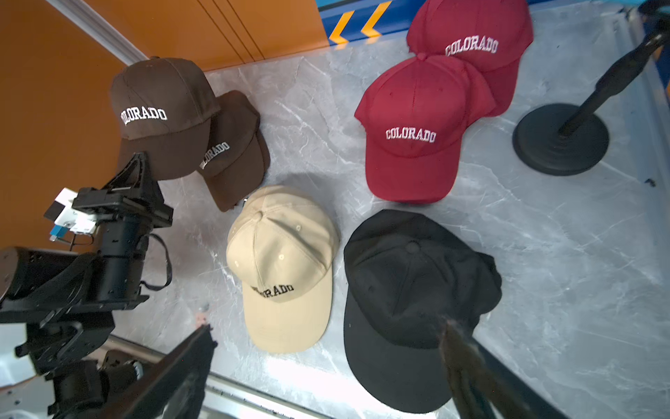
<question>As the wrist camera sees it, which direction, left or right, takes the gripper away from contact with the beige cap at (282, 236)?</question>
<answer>right</answer>
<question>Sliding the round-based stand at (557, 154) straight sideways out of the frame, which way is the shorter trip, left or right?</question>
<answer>right</answer>
